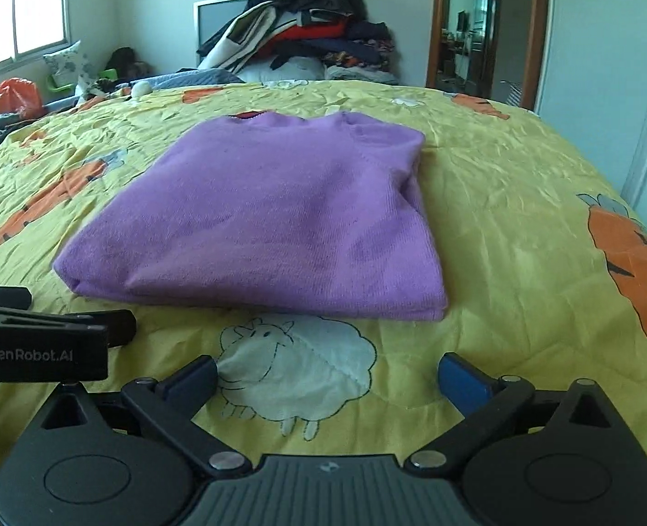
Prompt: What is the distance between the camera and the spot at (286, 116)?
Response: Depth: 0.39 meters.

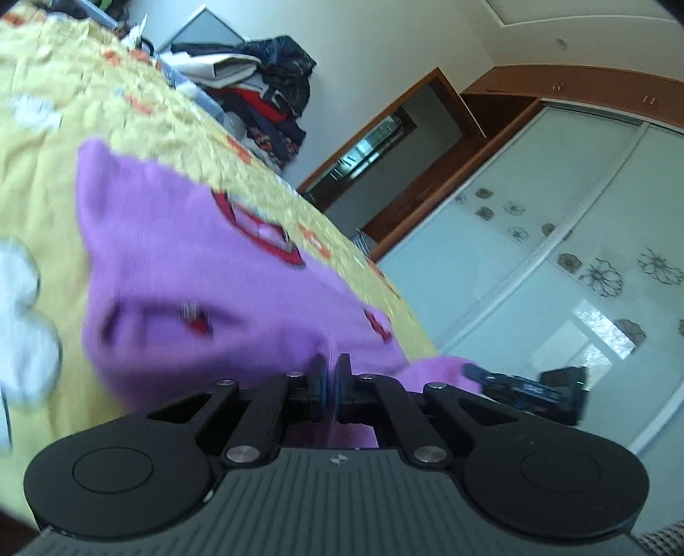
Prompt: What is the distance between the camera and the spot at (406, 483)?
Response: Depth: 0.05 meters.

